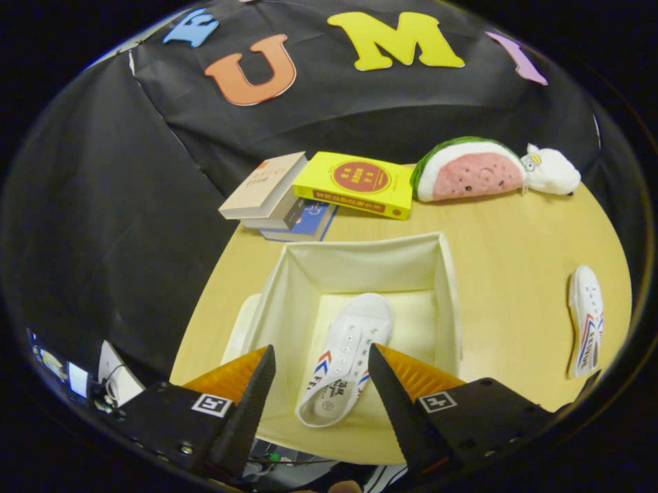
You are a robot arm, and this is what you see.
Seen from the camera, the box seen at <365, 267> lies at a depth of 28.6 cm.
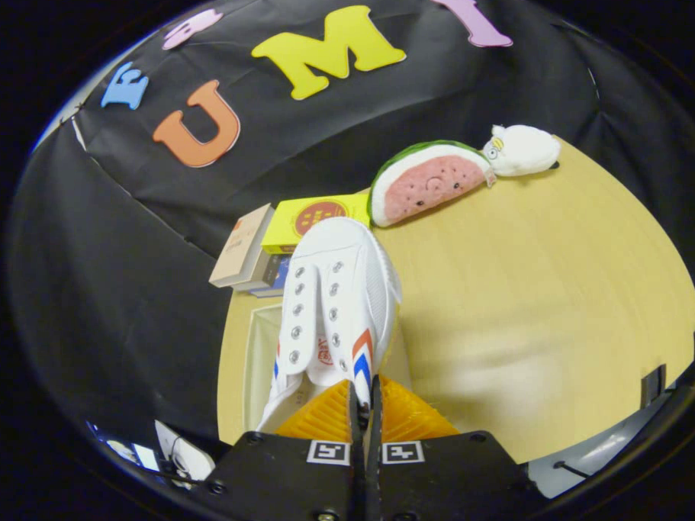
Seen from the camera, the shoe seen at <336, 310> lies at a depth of 14.9 cm.
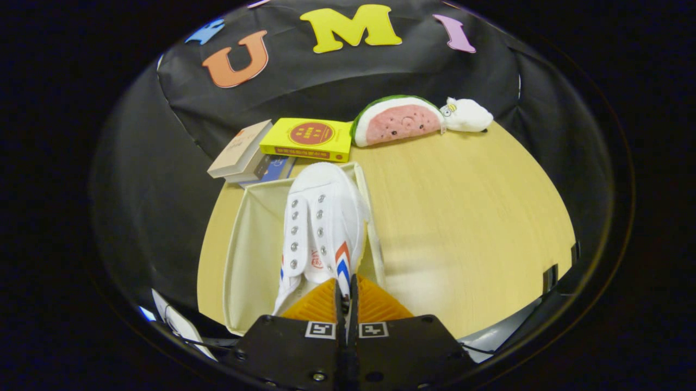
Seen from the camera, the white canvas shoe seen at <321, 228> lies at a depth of 14.8 cm.
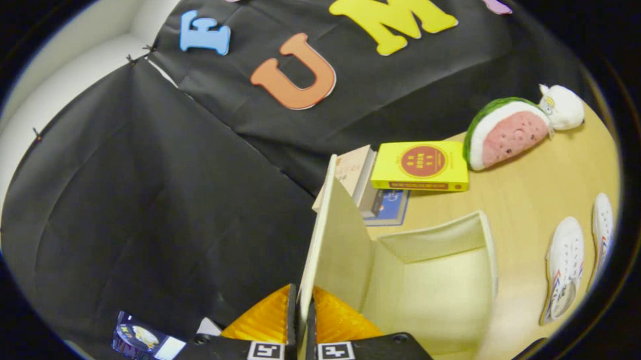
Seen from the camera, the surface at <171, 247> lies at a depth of 64.0 cm.
